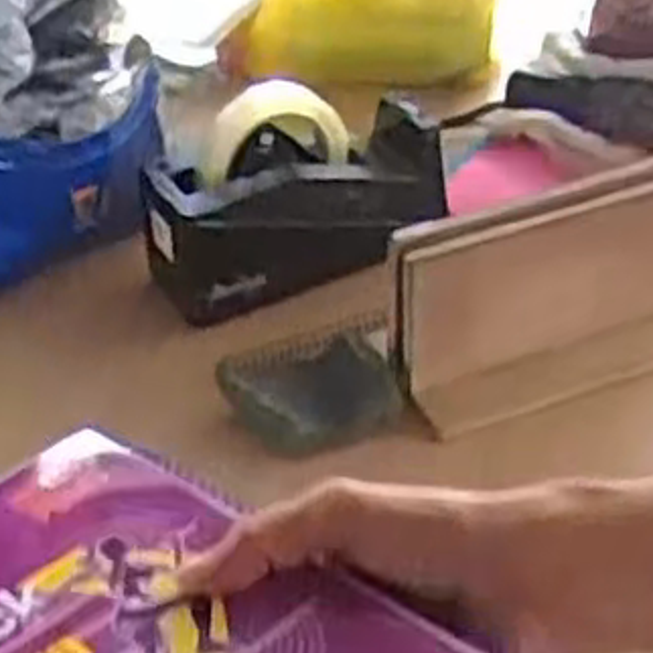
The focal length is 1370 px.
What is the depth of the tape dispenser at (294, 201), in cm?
90.5
